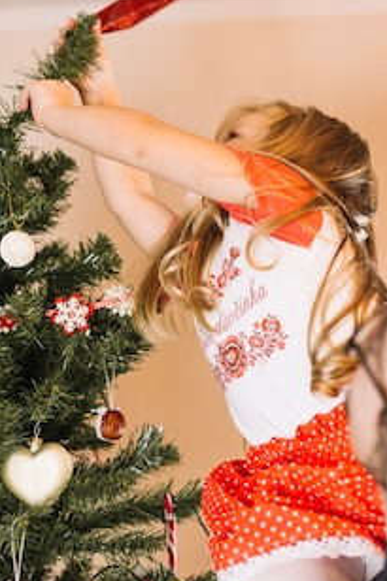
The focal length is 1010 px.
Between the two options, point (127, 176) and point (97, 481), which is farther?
point (127, 176)

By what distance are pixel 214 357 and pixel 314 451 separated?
0.64ft

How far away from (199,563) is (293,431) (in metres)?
0.98

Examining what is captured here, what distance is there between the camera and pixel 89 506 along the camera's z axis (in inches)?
46.4

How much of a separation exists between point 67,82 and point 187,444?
1.00 metres

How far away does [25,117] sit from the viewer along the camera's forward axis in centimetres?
127

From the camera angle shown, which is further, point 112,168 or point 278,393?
point 112,168

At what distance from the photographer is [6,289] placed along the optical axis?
1267 mm

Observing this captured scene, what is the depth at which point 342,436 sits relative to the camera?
45.1 inches

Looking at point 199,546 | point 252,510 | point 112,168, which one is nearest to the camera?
point 252,510

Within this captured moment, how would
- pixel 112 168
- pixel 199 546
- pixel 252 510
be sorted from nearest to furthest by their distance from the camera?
pixel 252 510 < pixel 112 168 < pixel 199 546

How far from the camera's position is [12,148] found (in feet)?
4.03

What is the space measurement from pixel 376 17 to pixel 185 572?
125 cm

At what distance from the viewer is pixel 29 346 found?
1217 mm

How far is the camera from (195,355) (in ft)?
7.01

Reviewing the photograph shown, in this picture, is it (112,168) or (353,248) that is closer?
(353,248)

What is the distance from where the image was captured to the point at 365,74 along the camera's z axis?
2213mm

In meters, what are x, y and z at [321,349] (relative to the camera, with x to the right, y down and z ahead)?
(0.15, 0.07, 1.15)

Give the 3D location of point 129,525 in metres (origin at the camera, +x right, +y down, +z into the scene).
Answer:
(-0.08, 0.30, 1.28)

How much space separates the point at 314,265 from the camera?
3.99 ft

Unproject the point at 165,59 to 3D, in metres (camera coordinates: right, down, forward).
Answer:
(-0.06, -0.50, 2.23)

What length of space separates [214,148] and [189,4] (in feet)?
3.76

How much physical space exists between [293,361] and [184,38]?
1240mm
